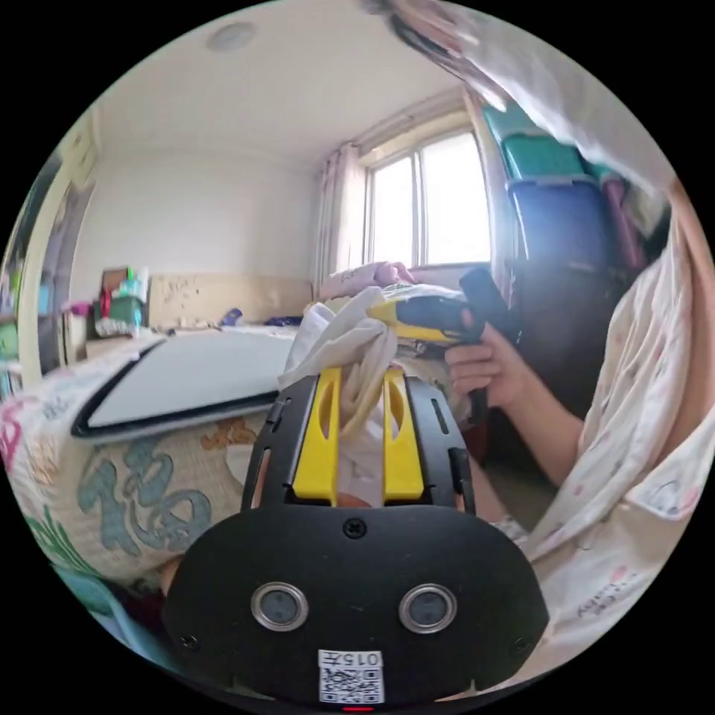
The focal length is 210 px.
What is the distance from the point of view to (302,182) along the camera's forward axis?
8.191 feet

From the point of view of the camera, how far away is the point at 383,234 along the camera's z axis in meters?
2.40

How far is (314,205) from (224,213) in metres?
1.41

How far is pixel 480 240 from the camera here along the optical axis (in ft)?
5.20

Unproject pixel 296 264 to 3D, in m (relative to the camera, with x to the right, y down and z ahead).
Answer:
(-0.977, -1.499, 2.838)

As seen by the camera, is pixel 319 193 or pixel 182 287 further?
pixel 319 193

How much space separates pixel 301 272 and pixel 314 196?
4.430 feet

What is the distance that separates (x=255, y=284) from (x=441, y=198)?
8.305 feet

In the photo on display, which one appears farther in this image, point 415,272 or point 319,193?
point 319,193

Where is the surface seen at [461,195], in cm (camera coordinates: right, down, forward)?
(103.7, -175.6, 159.1)

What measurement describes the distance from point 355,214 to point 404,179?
2.625ft

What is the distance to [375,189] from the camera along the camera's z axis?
233.2 cm

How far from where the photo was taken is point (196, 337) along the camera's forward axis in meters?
1.12

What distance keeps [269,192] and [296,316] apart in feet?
6.46

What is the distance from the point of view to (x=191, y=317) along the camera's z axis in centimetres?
198.5

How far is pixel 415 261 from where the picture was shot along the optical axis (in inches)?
82.72

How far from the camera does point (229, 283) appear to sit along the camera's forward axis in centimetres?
227.6

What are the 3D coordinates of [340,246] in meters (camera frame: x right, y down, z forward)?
(-0.255, -1.456, 2.338)

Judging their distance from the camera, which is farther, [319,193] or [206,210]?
[319,193]

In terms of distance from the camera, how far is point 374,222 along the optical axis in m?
2.45

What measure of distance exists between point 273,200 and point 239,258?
1038mm
